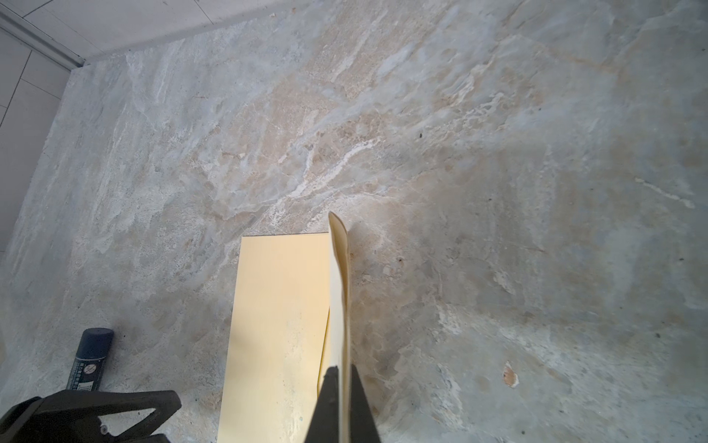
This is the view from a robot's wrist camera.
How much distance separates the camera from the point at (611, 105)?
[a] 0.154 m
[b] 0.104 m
a

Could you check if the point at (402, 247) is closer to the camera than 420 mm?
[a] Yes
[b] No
a

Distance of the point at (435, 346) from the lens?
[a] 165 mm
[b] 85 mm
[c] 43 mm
a

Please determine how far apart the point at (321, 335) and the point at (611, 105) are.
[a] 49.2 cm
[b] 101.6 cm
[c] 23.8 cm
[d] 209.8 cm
c

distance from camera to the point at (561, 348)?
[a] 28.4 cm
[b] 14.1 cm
b

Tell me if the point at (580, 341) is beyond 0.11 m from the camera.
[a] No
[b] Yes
b

